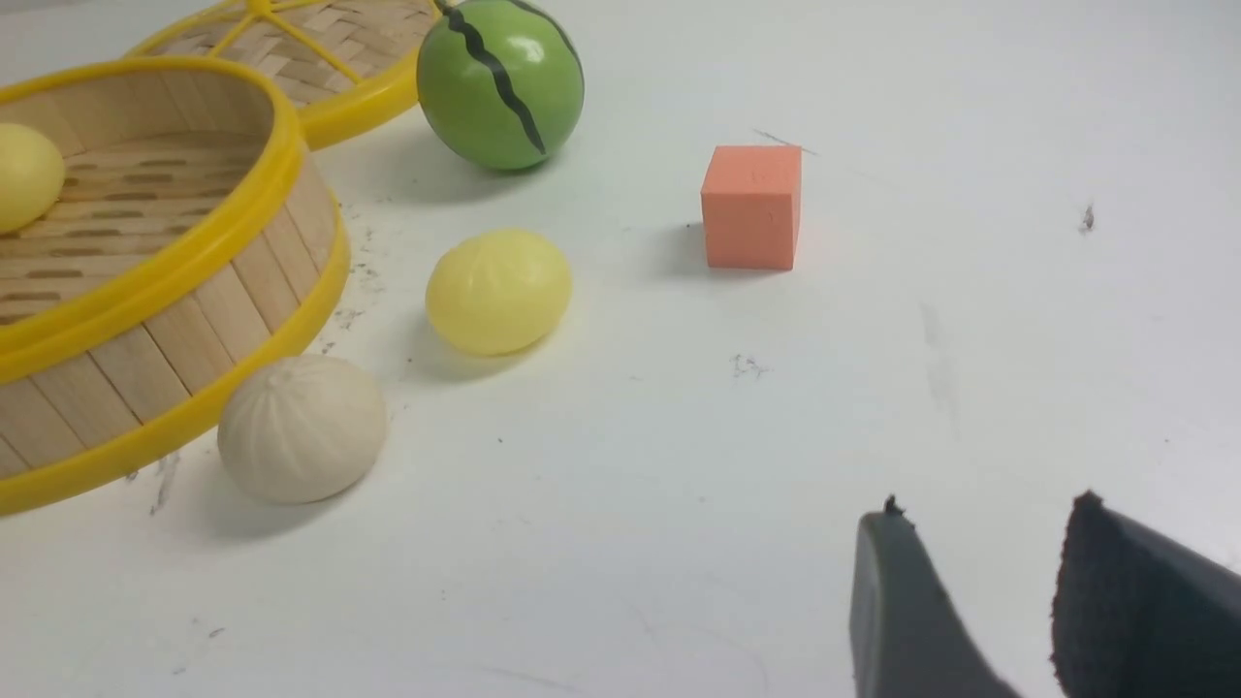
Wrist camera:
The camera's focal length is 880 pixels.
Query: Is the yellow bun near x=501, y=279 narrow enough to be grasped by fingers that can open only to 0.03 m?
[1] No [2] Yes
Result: 1
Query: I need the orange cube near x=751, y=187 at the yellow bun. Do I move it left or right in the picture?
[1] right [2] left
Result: 2
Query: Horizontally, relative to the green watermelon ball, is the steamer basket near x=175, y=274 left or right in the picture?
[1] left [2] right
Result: 1
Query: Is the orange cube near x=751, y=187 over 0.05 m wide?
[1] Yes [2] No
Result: 2
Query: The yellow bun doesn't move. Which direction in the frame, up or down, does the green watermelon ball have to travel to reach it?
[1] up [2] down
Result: 2
